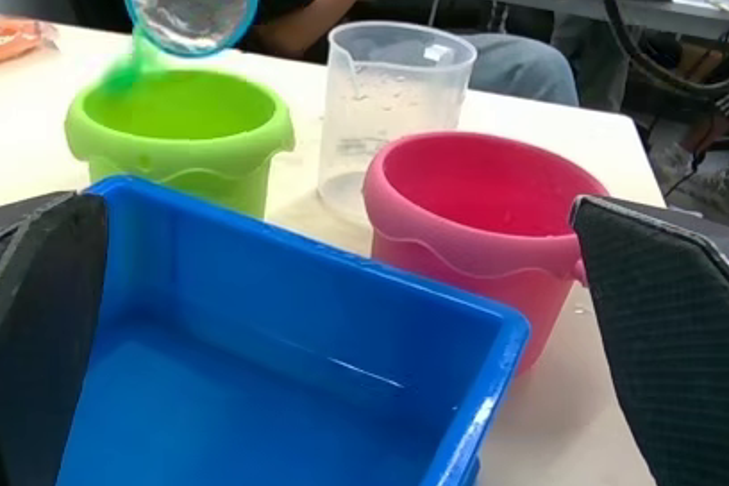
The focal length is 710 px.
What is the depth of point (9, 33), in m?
0.70
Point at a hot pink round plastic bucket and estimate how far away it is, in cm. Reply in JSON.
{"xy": [504, 208], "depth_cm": 38.7}
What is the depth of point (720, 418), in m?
0.07
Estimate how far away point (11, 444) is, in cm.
6.4
